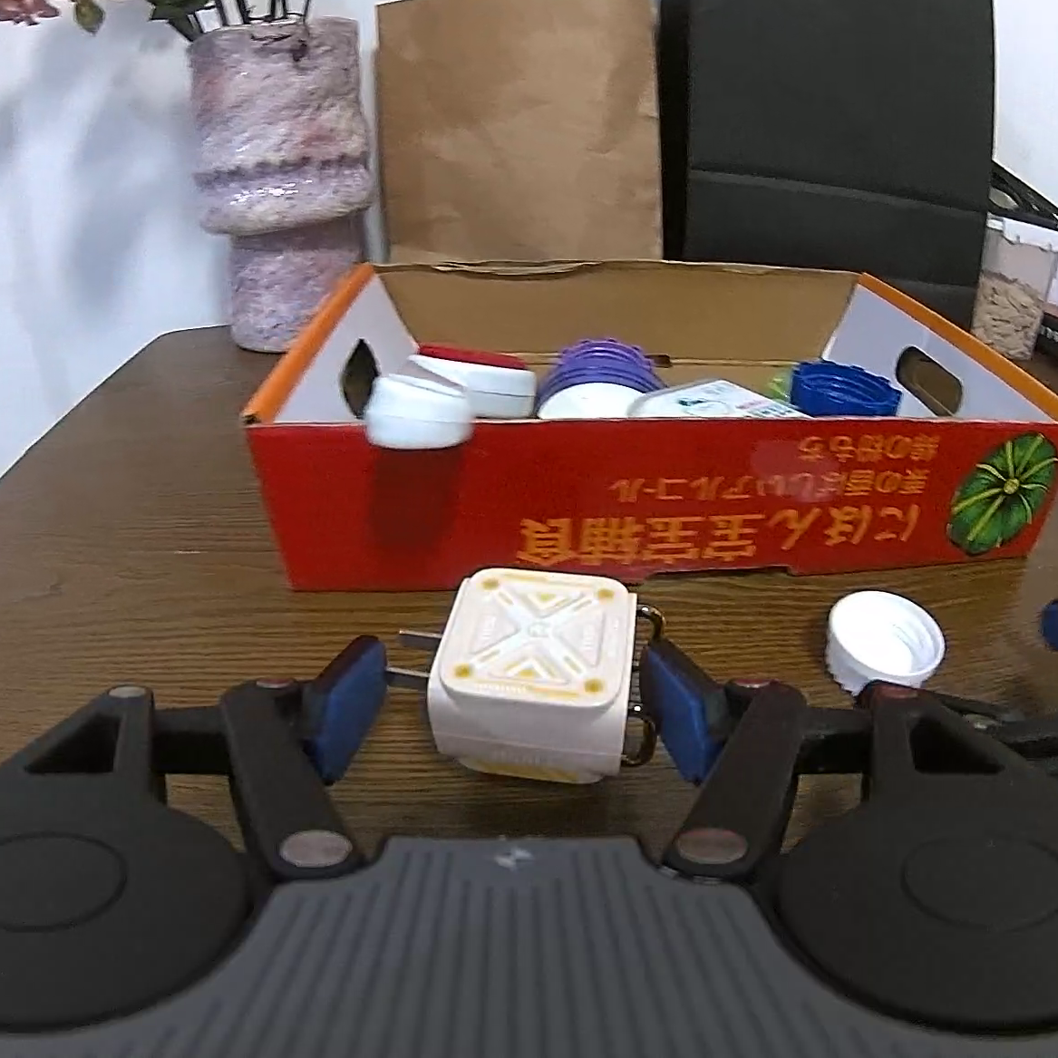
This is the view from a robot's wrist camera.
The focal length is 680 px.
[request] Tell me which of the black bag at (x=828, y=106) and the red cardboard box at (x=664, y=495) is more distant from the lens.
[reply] The black bag.
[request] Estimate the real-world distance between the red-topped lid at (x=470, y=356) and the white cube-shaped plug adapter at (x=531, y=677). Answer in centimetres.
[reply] Roughly 17.1 cm.
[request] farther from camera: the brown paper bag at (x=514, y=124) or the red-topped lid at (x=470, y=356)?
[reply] The brown paper bag.
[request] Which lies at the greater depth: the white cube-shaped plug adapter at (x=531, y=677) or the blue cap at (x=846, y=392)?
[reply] The blue cap.
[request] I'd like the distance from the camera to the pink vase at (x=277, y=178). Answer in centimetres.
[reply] Roughly 39.4 cm.
